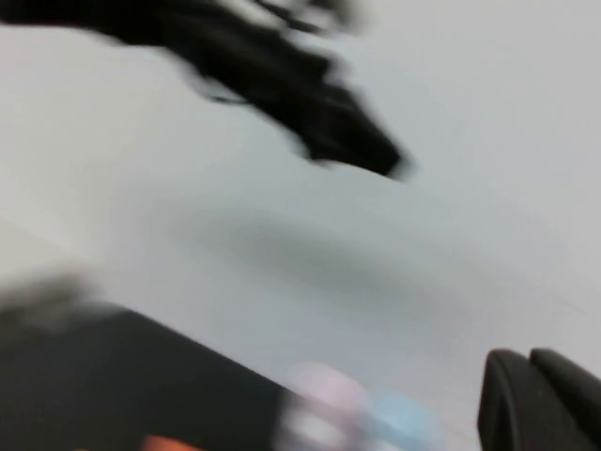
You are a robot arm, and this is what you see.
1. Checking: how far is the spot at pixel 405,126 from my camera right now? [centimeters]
About 59 cm from the camera.
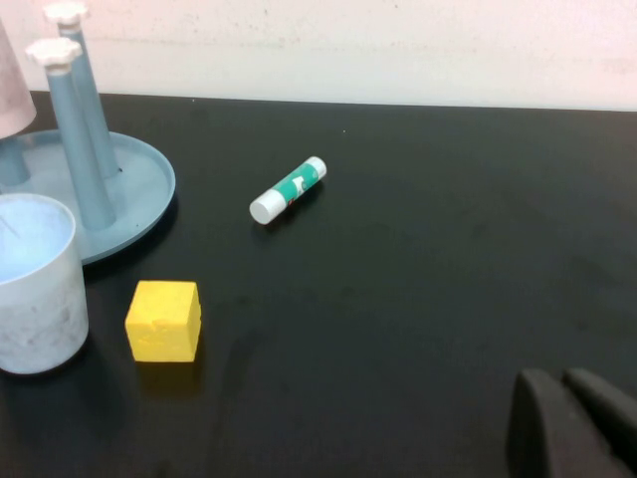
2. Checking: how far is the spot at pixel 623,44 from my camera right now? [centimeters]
About 53 cm from the camera.
